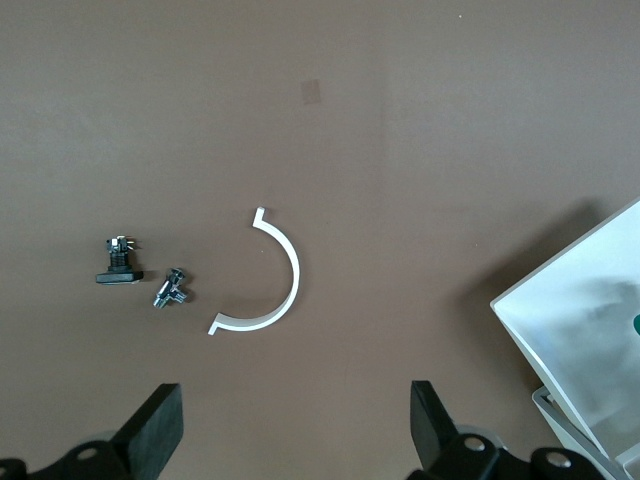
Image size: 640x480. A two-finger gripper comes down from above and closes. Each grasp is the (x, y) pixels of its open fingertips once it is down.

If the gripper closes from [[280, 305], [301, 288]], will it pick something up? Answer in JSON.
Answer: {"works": false, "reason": "finger_hits_object"}

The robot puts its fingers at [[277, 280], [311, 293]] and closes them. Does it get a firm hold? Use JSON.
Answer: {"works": true}

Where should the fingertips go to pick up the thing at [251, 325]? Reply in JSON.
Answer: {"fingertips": [[282, 290], [301, 298]]}

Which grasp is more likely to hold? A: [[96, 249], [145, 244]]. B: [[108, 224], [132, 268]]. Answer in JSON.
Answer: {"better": "A", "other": "finger_hits_object"}

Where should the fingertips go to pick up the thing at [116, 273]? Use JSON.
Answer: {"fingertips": [[113, 229], [129, 288]]}

